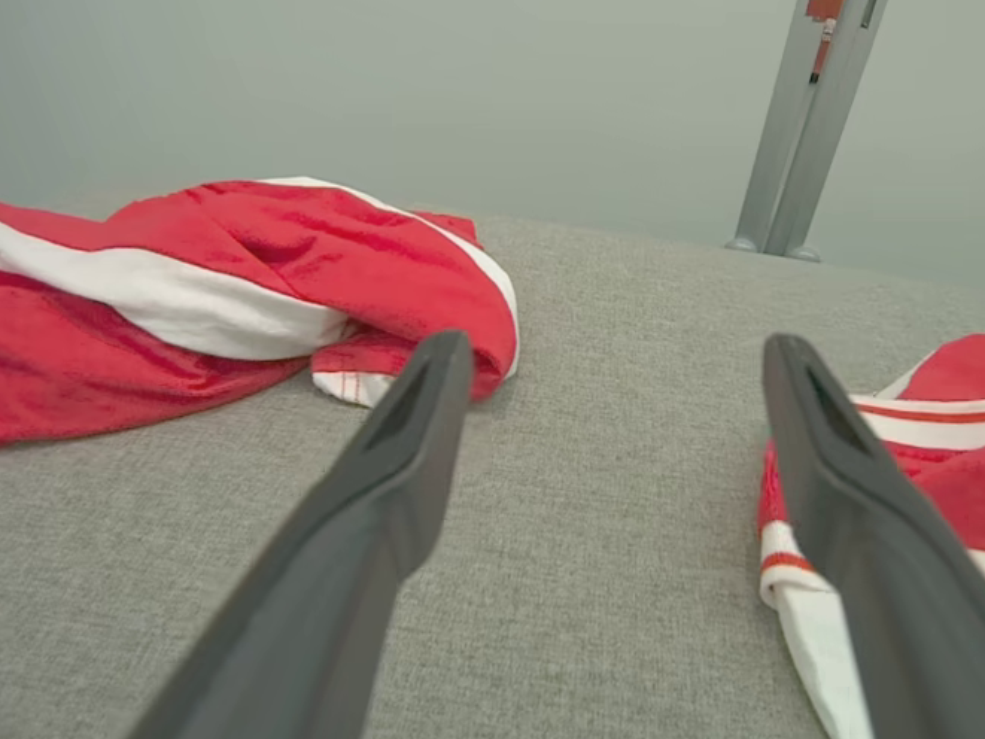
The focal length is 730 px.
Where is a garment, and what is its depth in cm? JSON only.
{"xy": [67, 328], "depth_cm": 24.6}
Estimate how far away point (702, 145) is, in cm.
71.9
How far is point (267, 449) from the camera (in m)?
0.248
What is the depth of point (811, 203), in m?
0.747
